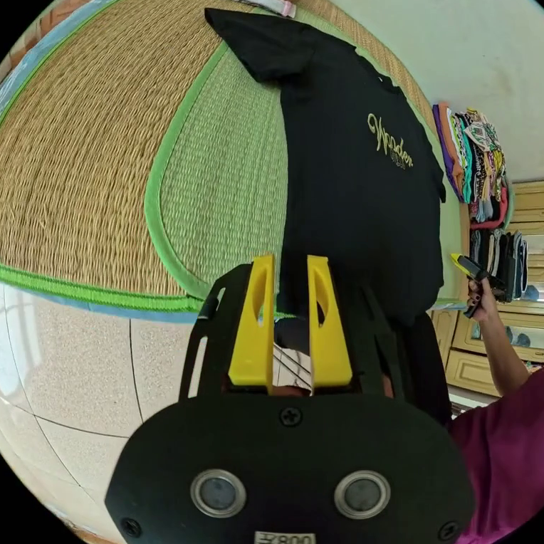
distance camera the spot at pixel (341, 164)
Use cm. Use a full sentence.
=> The estimated depth of the spot at pixel (341, 164) from the camera is 35.9 cm.
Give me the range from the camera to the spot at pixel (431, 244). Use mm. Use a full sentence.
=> The depth of the spot at pixel (431, 244) is 592 mm.
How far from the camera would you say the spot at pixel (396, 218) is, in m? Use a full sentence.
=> From the lens, the spot at pixel (396, 218) is about 0.463 m away.
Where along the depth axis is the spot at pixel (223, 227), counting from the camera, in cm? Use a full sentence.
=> Seen from the camera, the spot at pixel (223, 227) lies at a depth of 25.9 cm.
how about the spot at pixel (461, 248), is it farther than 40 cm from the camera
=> yes
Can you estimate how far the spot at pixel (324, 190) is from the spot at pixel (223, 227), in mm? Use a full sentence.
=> The spot at pixel (223, 227) and the spot at pixel (324, 190) sit about 199 mm from each other.
